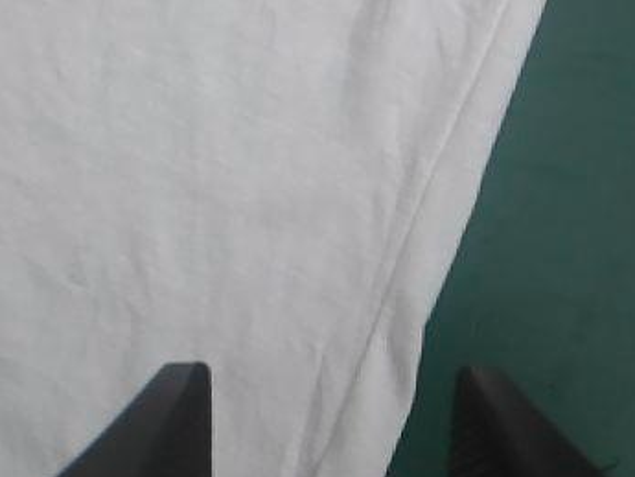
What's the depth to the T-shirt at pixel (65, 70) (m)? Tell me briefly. The T-shirt at pixel (65, 70) sits 0.247 m from the camera.
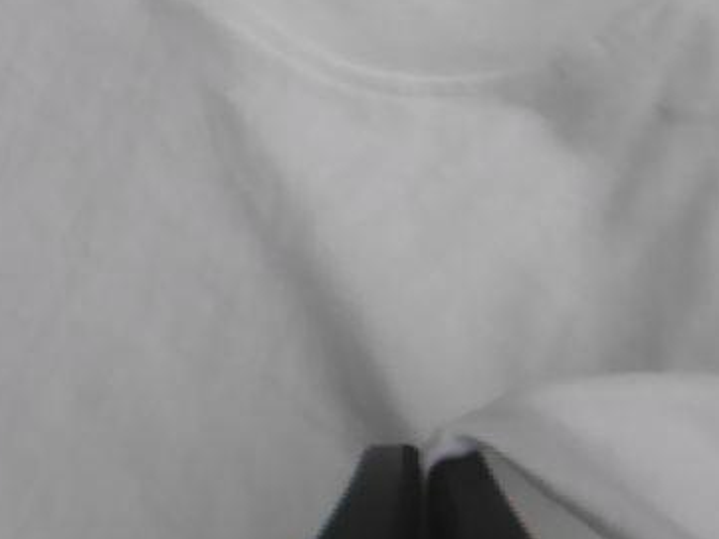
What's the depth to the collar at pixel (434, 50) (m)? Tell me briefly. The collar at pixel (434, 50) sits 0.217 m from the camera.
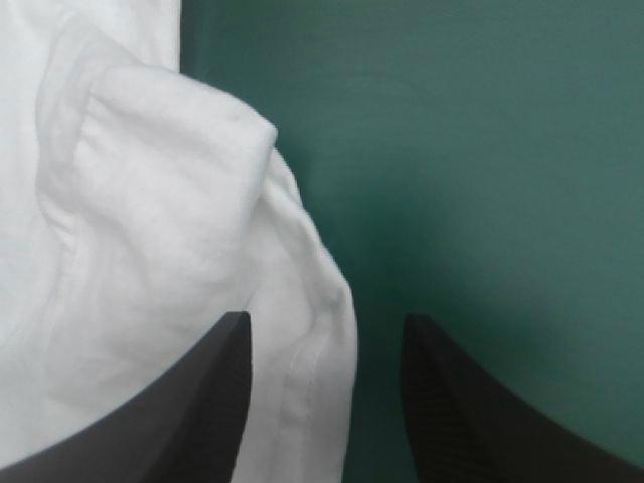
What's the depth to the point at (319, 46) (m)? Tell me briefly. The point at (319, 46) sits 0.154 m from the camera.
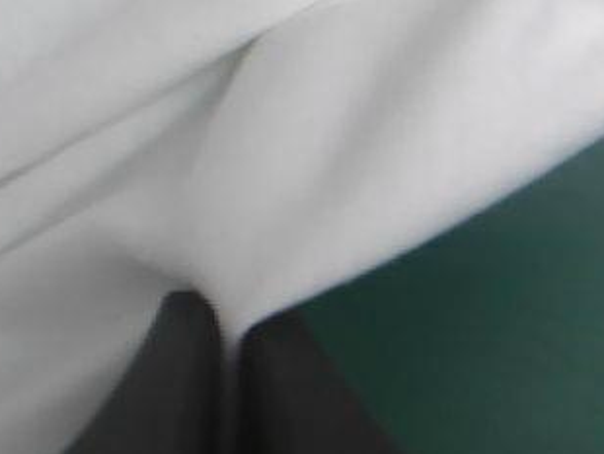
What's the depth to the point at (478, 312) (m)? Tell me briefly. The point at (478, 312) sits 0.180 m from the camera.
